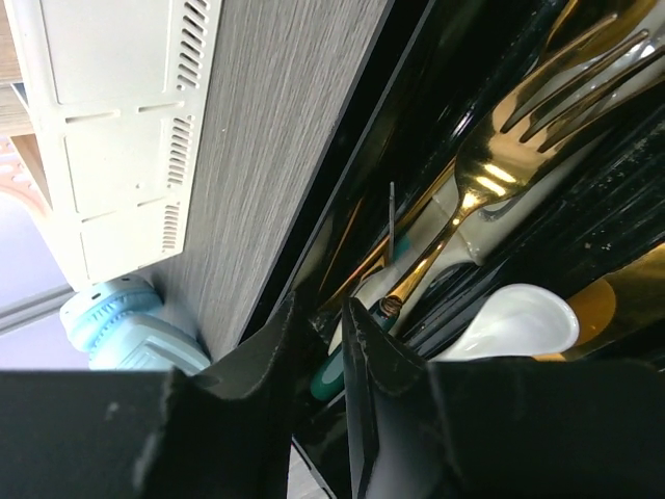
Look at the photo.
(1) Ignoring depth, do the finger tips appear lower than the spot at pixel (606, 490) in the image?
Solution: no
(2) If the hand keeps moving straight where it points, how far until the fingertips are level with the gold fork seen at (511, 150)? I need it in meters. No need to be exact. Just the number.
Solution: 0.01
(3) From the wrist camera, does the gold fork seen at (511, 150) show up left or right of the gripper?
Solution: right
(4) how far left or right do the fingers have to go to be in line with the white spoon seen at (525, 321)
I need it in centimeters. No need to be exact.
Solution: 6 to the right
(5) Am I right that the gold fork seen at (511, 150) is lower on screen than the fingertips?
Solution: no
